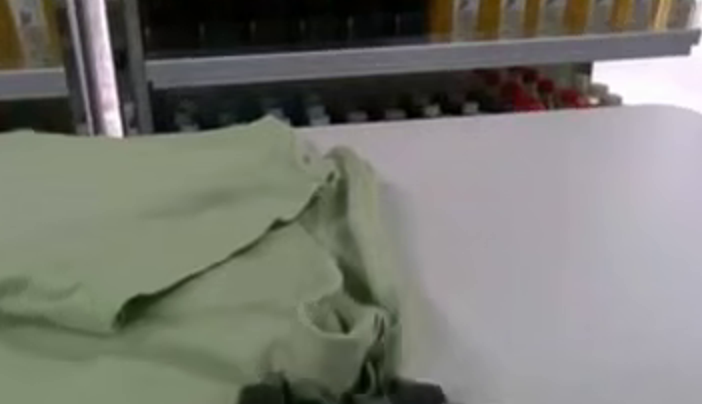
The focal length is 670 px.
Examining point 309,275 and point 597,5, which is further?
point 597,5

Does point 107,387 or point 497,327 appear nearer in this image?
point 107,387

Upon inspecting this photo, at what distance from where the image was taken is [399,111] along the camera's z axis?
3.796 feet

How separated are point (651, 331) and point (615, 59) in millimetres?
932

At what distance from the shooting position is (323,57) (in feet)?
3.076

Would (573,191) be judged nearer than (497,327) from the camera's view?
No

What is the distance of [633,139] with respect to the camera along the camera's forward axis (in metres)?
0.454

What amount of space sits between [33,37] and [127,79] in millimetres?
129

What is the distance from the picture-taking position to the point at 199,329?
10.22 inches

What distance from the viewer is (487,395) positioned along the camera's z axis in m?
0.228

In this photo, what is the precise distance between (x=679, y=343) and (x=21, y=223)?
29.7 cm

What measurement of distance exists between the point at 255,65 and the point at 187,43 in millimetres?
104

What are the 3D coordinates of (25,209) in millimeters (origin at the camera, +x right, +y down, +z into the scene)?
(-164, 4, 327)

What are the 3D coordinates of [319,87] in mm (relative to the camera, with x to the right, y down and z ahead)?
(-58, -200, 1187)

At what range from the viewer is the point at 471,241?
321 mm

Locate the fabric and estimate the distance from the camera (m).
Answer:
[325,359], 0.248 m

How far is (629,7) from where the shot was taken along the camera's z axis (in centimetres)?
109.2

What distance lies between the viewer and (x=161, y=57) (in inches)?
36.02
